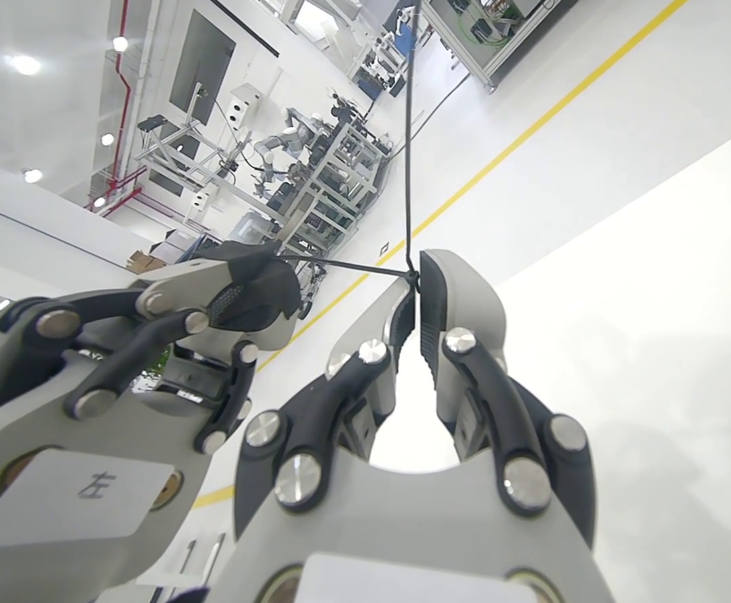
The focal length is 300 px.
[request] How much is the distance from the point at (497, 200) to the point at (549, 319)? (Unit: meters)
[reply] Approx. 1.564 m
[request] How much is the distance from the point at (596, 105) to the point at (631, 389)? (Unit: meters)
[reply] Approx. 1.737 m
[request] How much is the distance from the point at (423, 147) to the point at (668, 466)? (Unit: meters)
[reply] Approx. 3.763 m
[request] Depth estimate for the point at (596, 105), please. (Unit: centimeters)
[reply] Approx. 120.9 cm
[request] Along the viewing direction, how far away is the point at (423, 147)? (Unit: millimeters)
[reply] Approx. 3336 mm
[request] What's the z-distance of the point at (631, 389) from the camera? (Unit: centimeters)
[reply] Approx. 18.7 cm
